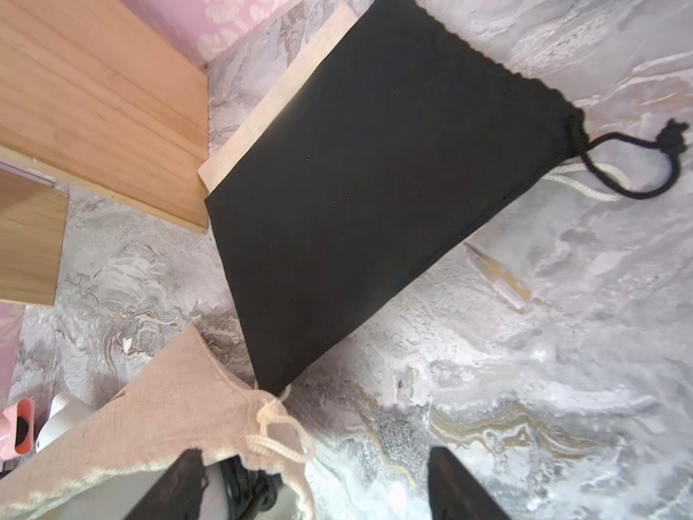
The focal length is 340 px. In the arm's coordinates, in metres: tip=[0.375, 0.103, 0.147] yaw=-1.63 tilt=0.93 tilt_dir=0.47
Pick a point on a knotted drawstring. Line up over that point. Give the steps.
Knotted drawstring: at (671, 145)
Where the gripper would land: (437, 427)
Offset right in the image ≈ 0.125 m
Offset up in the image ≈ 0.127 m
Image right, in the arm's axes = (cos(yaw), sin(yaw)) = (cos(-1.63), sin(-1.63)) = (-0.059, -0.998)
Image up, in the arm's axes = (-sin(yaw), cos(yaw)) = (0.998, -0.059)
Move = offset right · image right + offset up · image up = 0.125 · (-0.059, -0.998) + 0.127 · (0.998, -0.059) = (0.119, -0.132) m
Goal = tip + move = (0.375, 0.103) + (0.119, -0.132) = (0.494, -0.029) m
Distance to move = √(0.119² + (-0.132)²) = 0.178 m
Already lined up (within 0.02 m)? 0.178 ≥ 0.02, so no
